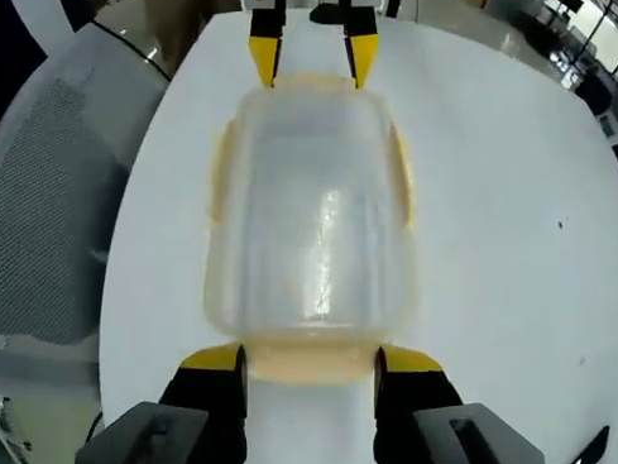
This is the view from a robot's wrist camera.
[INFO] the end latch near [310, 364] to point [167, 376] straight line (millimeters): 168
[INFO] Euclidean point [288, 419]–point [191, 319] (millimeters): 123
[INFO] nearer to lens (point [465, 96] / the end latch near [310, 364]): end latch near [310, 364]
[INFO] nearest pick (point [167, 376], point [111, 127]): point [167, 376]
[INFO] range to point [191, 319] (millimeters): 216
